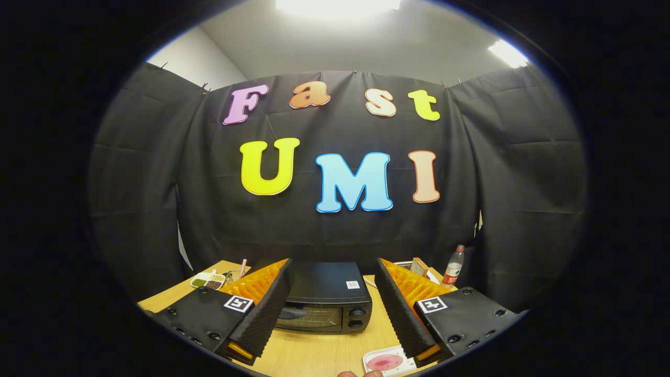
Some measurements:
**Question:** Check whether the distance from the camera to the spot at pixel (218, 198) exceeds 100 centimetres. Return JSON.
**Answer:** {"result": false}

**Question:** Would you say the black toaster oven at (327, 303) or the spot at pixel (276, 113) is farther from the camera? Return JSON.
**Answer:** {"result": "spot at pixel (276, 113)"}

**Question:** How far is the spot at pixel (348, 308) from where the picture was taken? Answer in cm. Return JSON.
**Answer:** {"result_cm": 26.4}

